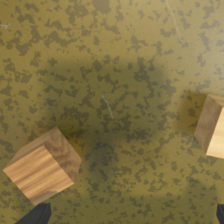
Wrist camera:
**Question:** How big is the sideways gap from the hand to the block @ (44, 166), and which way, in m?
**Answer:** I'd say 0.044 metres left.

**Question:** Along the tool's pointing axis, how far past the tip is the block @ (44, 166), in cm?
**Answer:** Approximately 1.7 centimetres.

